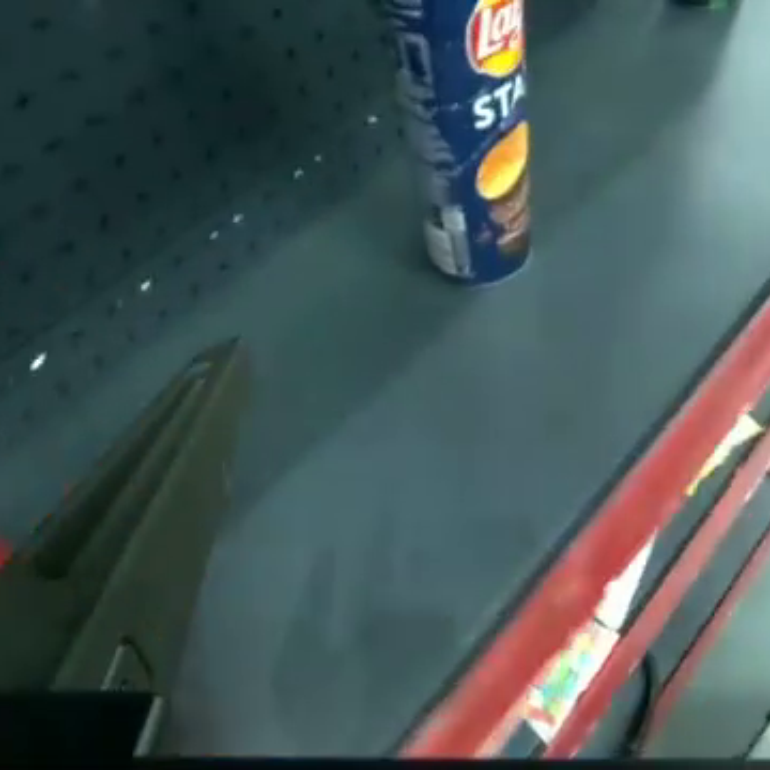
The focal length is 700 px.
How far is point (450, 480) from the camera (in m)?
0.375
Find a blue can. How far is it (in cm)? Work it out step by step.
Position in the image: (473, 148)
Edge pixels: (411, 143), (529, 137)
Apparent size = √((529 - 411)² + (143 - 137)²) = 118 px
True size ≈ 6.3 cm
Distance = focal length · true size / apparent size = 700 · 6.3 / 118 = 37.4 cm
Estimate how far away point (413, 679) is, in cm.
31.4
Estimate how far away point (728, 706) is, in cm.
109.5
